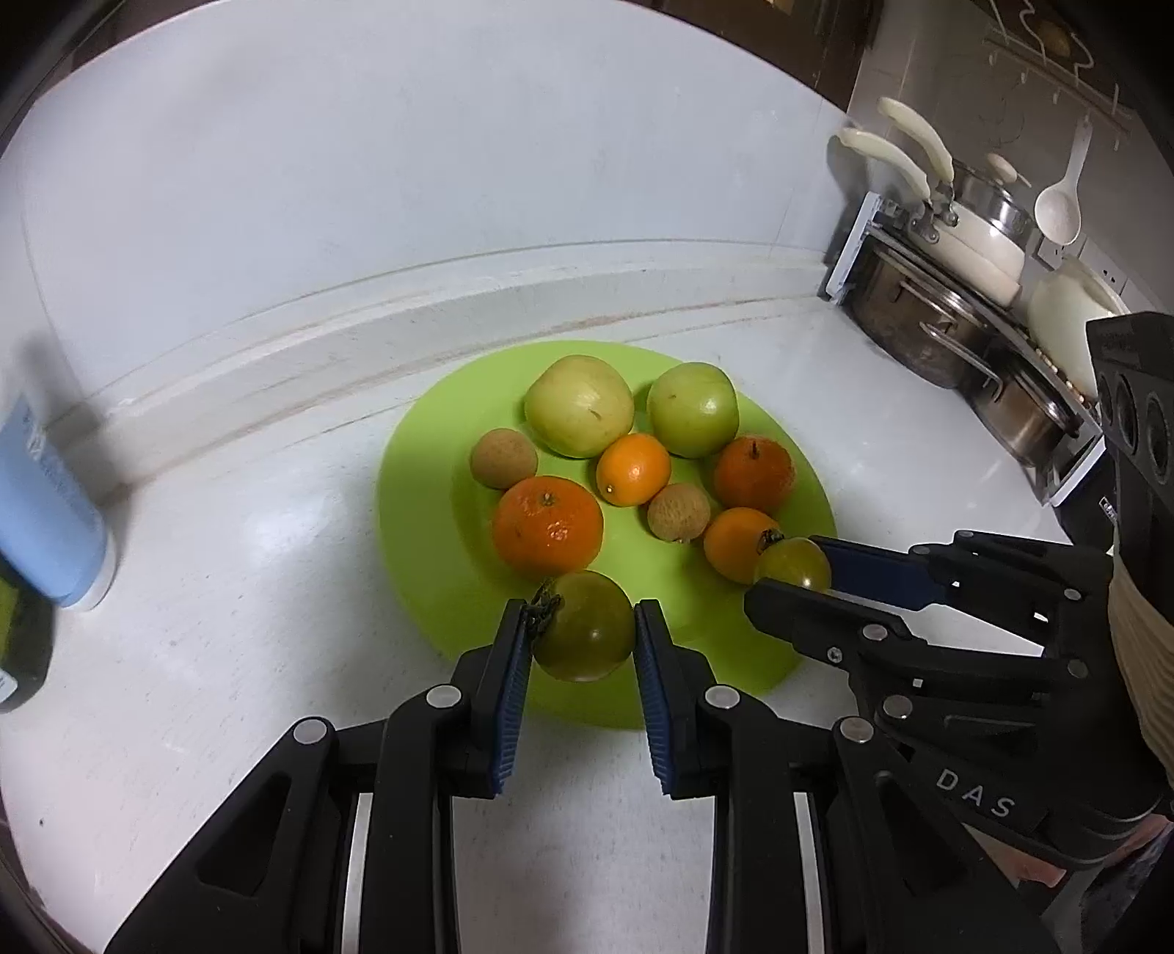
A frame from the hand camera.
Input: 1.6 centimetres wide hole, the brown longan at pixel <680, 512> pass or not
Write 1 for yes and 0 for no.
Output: 0
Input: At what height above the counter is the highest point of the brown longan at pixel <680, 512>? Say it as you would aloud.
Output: Three centimetres
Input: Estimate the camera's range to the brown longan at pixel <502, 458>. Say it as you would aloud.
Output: Nineteen centimetres
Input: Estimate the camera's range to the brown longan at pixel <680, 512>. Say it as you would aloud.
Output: Nineteen centimetres
